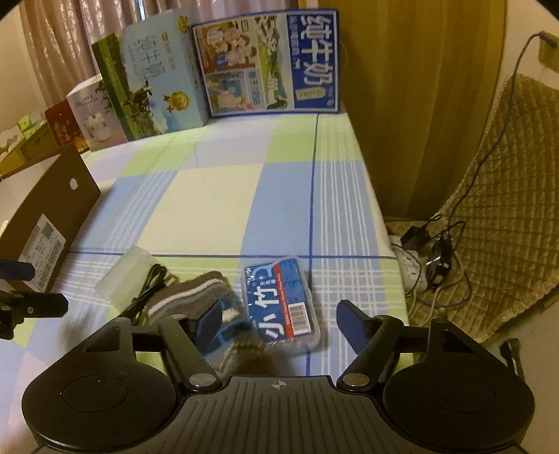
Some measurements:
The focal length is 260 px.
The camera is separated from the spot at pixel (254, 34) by 37.3 cm.
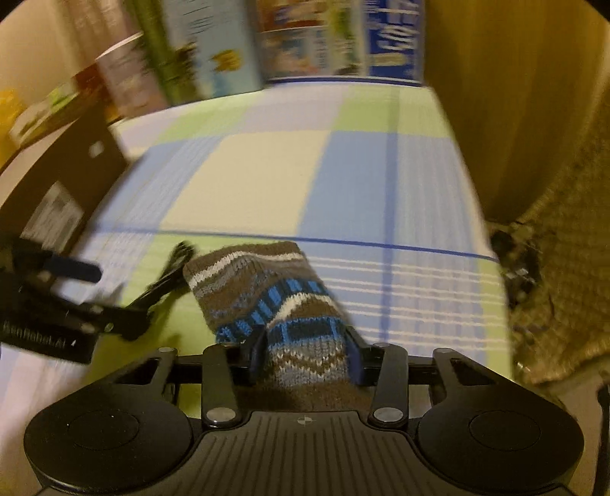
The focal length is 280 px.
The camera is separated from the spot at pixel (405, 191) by 25.1 cm.
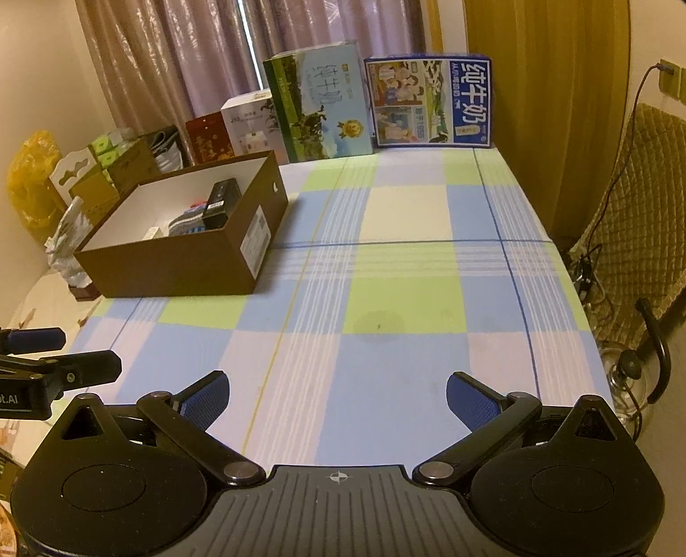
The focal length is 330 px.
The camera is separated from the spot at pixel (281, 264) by 51.3 cm.
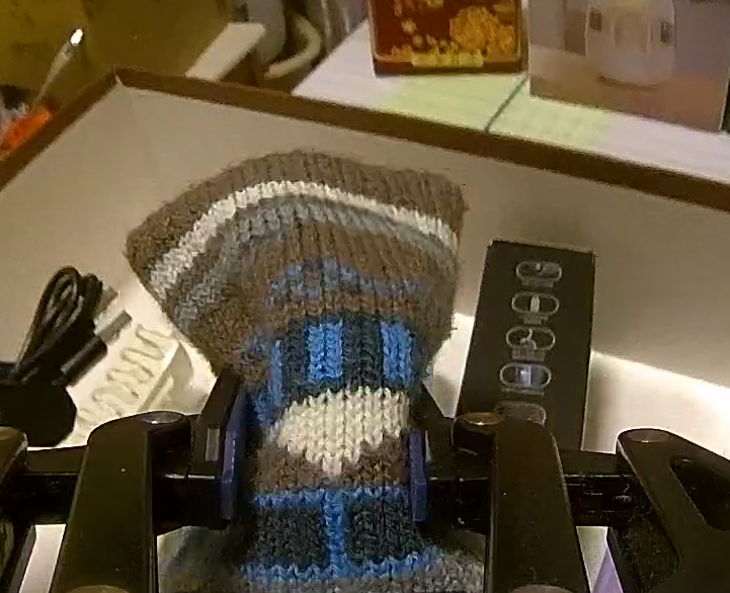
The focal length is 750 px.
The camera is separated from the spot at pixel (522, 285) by 28.3 cm.
